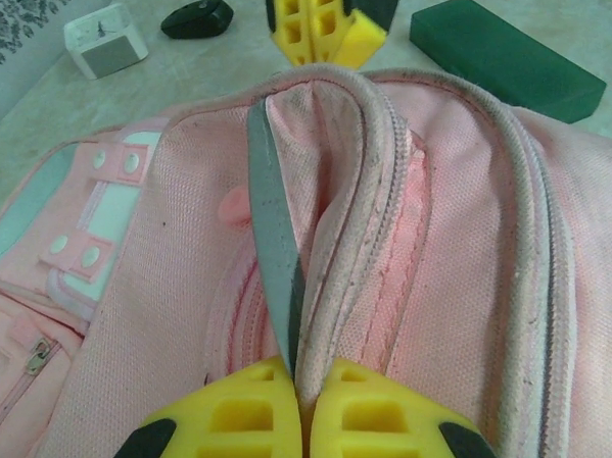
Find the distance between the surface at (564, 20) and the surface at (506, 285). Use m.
0.465 m.
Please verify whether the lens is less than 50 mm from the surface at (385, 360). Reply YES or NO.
NO.
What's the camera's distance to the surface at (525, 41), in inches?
14.5 in.
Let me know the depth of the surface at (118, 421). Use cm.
13.4 cm.
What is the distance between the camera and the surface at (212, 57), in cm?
48.5 cm.
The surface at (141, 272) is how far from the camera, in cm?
15.2 cm.
